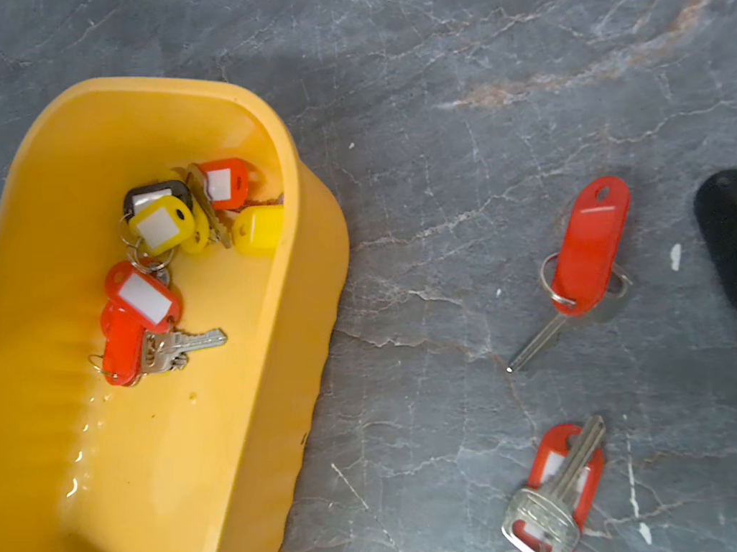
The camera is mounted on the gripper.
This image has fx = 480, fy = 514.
the red tag at column 588, row 253 length: 49 mm
true width of the red tag at column 588, row 253: 20 mm
